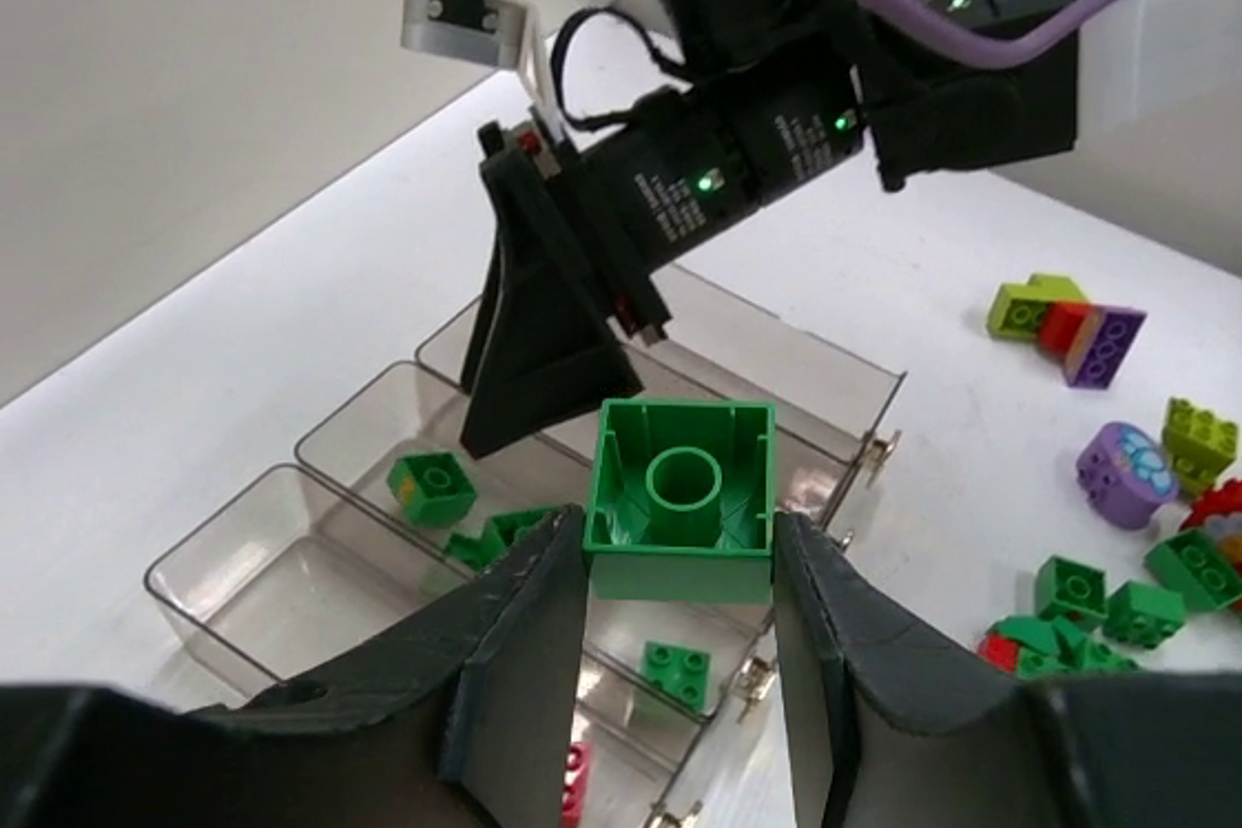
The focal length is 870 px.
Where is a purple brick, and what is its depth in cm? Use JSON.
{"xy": [1125, 472], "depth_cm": 52.6}
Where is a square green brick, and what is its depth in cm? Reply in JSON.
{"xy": [682, 477], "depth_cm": 15.9}
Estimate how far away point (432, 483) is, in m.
0.44
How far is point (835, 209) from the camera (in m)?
0.70
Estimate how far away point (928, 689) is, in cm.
7.4
